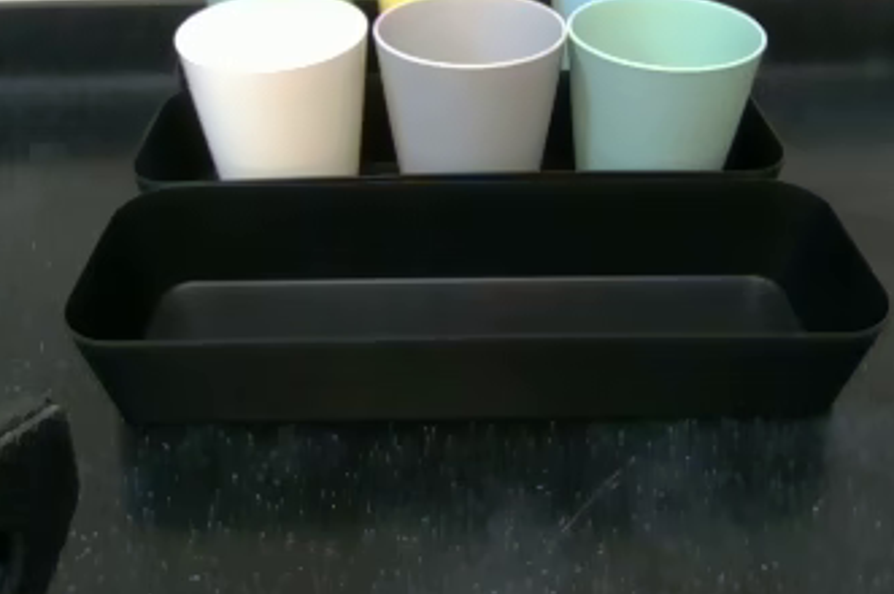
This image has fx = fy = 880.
Q1. If a visual-servo error is the white cup at column 249, row 31's pixel position minus the pale green cup at column 663, row 103's, does the x part of that error point left or right?
A1. left

Q2. To pass between the pale green cup at column 663, row 103 and the white cup at column 249, row 31 without going around either, which side of the white cup at column 249, row 31 should the fingers skim past, right or left?
A2. right

